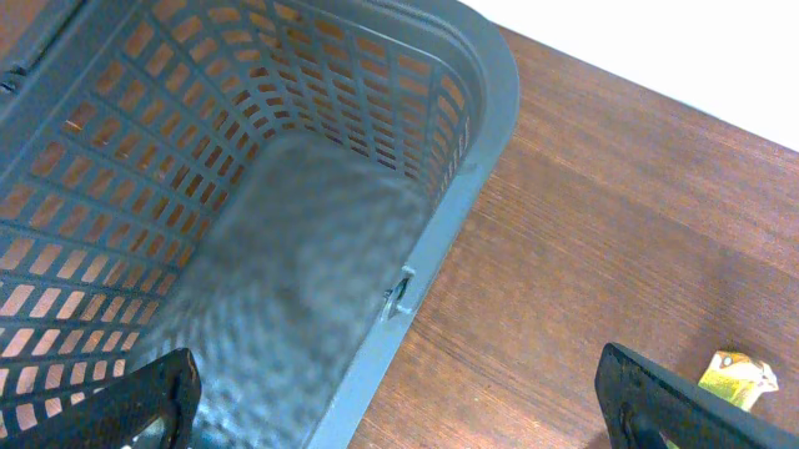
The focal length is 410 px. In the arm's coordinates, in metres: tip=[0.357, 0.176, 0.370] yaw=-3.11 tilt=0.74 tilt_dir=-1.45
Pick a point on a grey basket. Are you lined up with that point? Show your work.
Grey basket: pixel (254, 141)
Spot straight below the gripper: (426, 347)
Offset right in the picture ~ -0.200 m
Offset up in the picture ~ 0.232 m
Picture right, in the arm's axes = (cos(yaw), sin(yaw)) = (cos(-3.11), sin(-3.11)) = (-1.000, -0.032)
Picture up, in the arm's axes = (-sin(yaw), cos(yaw)) = (0.032, -1.000)
Move = offset right * picture right + offset up * picture up = -0.200 * (-1.000, -0.032) + 0.232 * (0.032, -1.000) = (0.207, -0.226) m
Goal = tip + move = (0.357, 0.176) + (0.207, -0.226) = (0.564, -0.050) m
Distance to move = sqrt(0.207**2 + (-0.226)**2) = 0.306 m
Lined up (within 0.02 m)? 0.306 >= 0.02, so no
